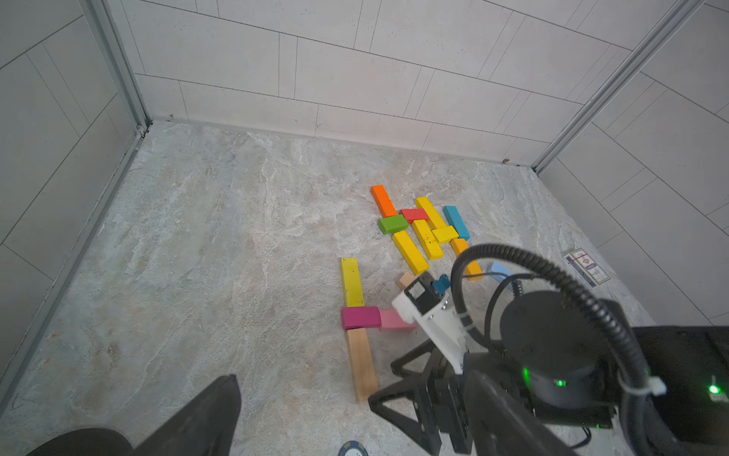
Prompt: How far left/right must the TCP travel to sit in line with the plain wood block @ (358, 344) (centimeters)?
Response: right by 0.6 centimetres

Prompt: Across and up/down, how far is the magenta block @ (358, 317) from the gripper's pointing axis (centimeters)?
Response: right by 0.6 centimetres; down by 18.7 centimetres

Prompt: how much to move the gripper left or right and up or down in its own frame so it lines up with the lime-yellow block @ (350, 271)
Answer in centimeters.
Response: left by 0.7 centimetres; down by 15.3 centimetres

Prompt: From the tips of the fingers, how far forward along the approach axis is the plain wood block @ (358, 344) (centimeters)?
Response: 20.3 centimetres

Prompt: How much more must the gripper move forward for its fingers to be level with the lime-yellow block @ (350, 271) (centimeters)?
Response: 29.9 centimetres

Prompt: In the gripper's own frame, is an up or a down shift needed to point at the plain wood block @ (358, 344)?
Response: down

